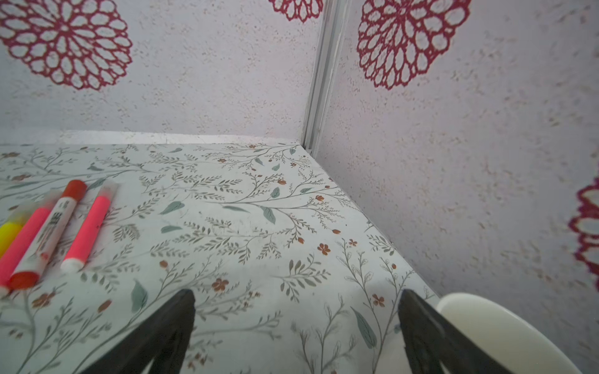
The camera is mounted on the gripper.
<question>In this wrist-cam shot, is the pink pen at pixel (78, 255) on the left or the right side of the fingers? Use a full sentence.</question>
<answer>The side of the gripper that the pink pen at pixel (78, 255) is on is the left.</answer>
<question>Along the viewing direction, how far away is the pink pen at pixel (78, 255)? A rough figure will do. Use a full sentence.</question>
<answer>Relative to the camera, the pink pen at pixel (78, 255) sits at a depth of 8 inches.</answer>
